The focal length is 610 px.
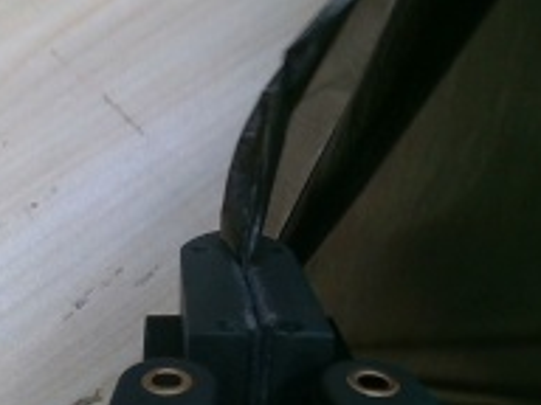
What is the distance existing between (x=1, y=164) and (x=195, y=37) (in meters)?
0.082

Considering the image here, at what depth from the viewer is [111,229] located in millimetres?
175

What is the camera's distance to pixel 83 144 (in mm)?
187

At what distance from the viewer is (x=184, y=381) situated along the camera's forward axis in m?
0.072

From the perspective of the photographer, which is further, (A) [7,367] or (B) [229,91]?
(B) [229,91]

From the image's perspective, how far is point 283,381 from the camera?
81 millimetres

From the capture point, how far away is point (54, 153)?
18.3 centimetres

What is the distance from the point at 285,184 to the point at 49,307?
0.074m

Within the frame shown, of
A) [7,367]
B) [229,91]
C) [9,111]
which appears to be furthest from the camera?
[229,91]

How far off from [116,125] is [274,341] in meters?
0.130

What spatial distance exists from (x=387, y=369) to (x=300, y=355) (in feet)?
0.037

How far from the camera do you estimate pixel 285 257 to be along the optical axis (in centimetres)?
11.2

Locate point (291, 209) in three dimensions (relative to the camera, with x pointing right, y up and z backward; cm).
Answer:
(0.4, -0.2, -14.1)

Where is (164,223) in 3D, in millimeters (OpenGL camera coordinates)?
(-32, -6, -179)

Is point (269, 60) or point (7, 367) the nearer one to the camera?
point (7, 367)

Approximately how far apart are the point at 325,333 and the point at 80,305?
100mm

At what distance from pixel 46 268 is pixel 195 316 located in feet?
0.313

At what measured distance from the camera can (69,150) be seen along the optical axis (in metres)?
0.184

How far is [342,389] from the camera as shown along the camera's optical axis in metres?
0.073

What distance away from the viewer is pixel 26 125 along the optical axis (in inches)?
7.31

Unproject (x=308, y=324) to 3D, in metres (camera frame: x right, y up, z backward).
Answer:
(0.005, -0.017, -0.084)

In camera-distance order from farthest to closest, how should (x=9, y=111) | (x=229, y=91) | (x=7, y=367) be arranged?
(x=229, y=91) → (x=9, y=111) → (x=7, y=367)

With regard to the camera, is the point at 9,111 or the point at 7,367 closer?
the point at 7,367
